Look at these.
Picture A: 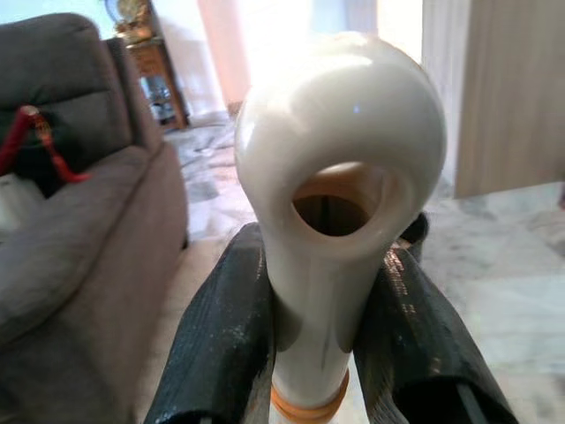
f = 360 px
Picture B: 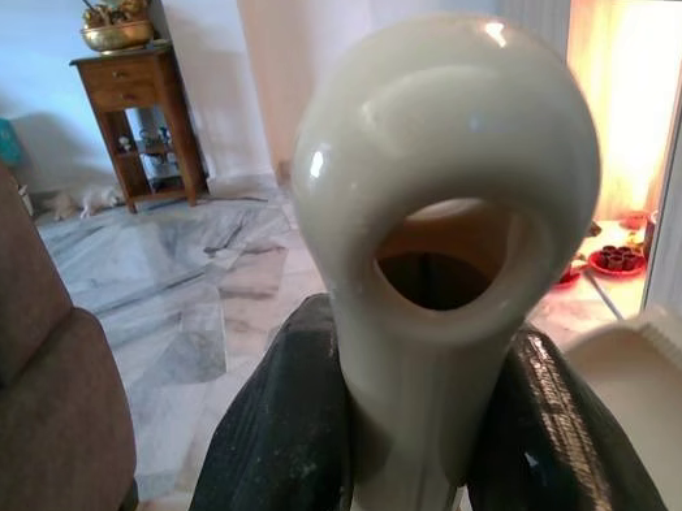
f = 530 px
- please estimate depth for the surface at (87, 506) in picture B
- 800 millimetres
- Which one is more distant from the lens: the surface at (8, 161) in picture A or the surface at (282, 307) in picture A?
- the surface at (8, 161) in picture A
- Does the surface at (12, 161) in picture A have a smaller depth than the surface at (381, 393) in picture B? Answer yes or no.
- no
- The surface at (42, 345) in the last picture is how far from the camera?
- 816 millimetres
